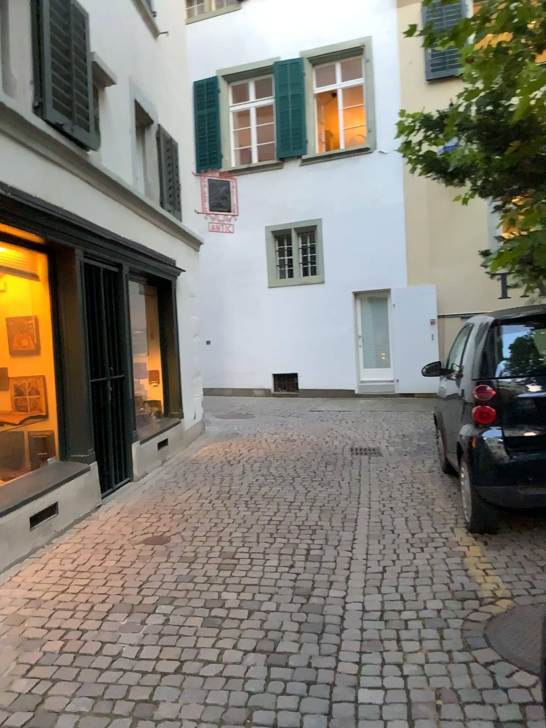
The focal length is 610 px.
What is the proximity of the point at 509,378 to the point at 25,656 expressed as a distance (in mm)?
3122

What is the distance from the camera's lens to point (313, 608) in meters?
3.12

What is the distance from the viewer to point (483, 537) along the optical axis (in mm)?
4039

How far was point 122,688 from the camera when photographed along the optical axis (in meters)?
2.44

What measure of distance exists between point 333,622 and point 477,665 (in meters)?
0.71

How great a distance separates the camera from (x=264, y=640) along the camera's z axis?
2812 millimetres

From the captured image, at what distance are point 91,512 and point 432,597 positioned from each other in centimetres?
282

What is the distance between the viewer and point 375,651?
8.82 feet

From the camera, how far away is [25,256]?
4.50 m

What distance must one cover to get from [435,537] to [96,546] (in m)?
2.27

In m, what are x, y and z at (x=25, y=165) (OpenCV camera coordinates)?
(-1.71, -1.33, 4.22)

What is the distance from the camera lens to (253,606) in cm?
316

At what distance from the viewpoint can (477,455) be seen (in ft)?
12.9

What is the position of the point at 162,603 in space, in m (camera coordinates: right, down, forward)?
(-0.58, 1.30, 3.20)

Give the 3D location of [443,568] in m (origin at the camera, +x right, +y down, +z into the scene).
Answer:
(1.00, 1.24, 3.55)

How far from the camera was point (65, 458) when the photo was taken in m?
4.93
